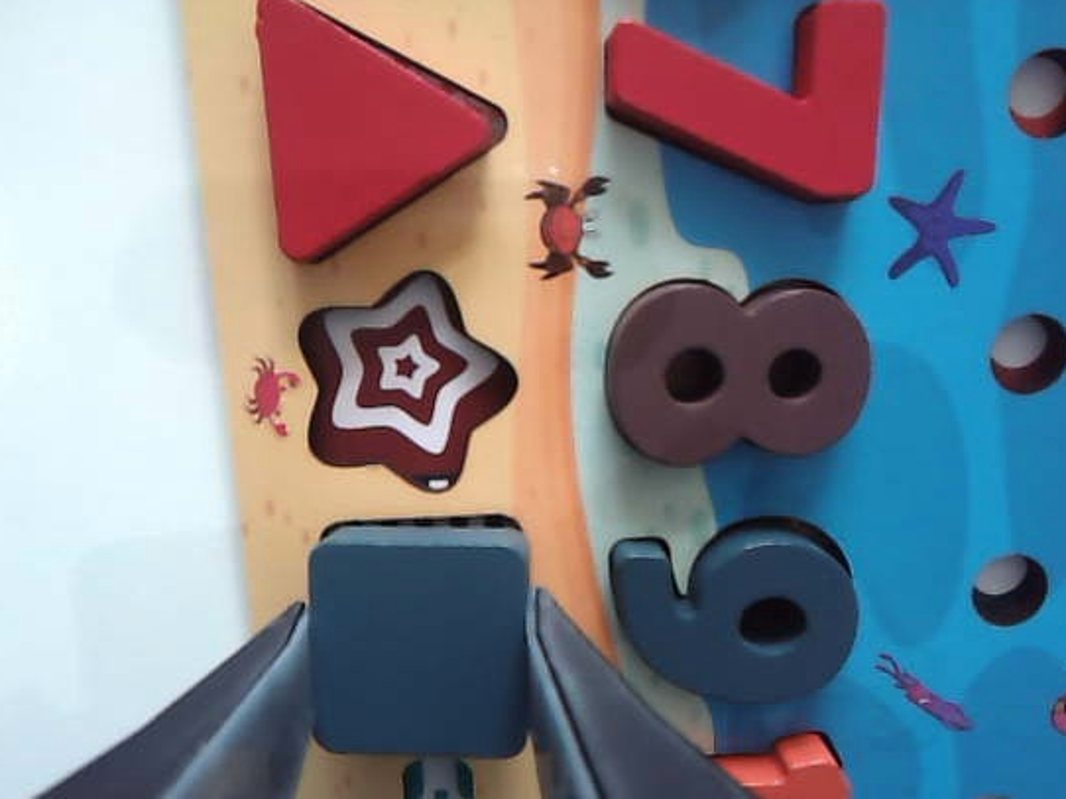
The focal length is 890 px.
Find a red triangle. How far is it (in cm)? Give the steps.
Position in the image: (370, 128)
Endpoints: (267, 130), (496, 107)
Span in pixels = √((496 - 267)² + (130 - 107)²) = 230 px
Actual span ≈ 3.4 cm
Depth = focal length × actual span / span in pixels = 890 × 3.4 / 230 = 13.2 cm
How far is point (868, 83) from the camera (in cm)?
12.8
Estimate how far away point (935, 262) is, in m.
0.14
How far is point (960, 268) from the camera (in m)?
0.14
